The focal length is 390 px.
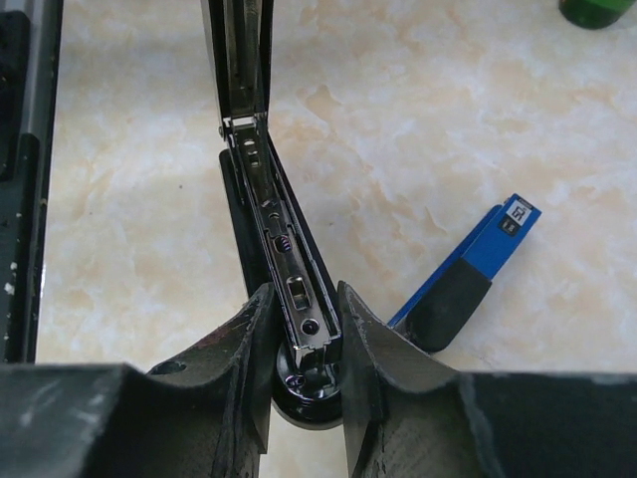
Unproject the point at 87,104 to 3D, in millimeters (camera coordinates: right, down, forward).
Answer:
(-215, -128, 358)

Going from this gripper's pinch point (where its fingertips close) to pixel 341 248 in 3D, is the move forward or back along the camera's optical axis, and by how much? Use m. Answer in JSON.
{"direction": "forward", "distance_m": 0.150}

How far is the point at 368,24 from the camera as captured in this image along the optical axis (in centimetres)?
38.5

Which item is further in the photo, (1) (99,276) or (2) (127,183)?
(2) (127,183)

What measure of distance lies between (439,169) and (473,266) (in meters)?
0.114

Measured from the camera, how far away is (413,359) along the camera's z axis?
3.18 inches

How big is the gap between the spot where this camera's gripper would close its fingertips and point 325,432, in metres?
0.147

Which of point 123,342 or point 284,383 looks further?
point 123,342

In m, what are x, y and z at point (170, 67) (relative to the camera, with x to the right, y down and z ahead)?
(-0.142, -0.168, 0.372)

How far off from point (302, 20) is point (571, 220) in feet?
1.018

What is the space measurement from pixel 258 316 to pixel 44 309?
26.2cm

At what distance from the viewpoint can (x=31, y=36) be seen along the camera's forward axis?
393mm

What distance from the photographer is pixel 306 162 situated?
328mm

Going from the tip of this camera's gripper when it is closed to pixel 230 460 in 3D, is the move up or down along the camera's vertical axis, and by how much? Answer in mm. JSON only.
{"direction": "down", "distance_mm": 18}

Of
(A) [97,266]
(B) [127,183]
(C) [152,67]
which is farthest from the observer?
(C) [152,67]

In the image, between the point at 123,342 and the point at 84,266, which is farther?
the point at 84,266

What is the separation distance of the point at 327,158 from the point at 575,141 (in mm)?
212

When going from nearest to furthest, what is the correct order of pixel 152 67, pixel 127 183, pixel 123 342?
pixel 123 342
pixel 127 183
pixel 152 67

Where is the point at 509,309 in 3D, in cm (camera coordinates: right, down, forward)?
(13.7, 4.8, 27.9)

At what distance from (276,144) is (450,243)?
0.165 metres

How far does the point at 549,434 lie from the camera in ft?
0.102

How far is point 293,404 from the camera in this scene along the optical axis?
0.130m

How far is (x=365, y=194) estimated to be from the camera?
0.316 meters

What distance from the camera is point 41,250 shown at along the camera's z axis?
0.309 m

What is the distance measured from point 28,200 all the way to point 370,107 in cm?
30.4

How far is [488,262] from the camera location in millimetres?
240

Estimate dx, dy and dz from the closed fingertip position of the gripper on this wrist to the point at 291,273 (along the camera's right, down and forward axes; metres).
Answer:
(-0.006, -0.009, -0.009)
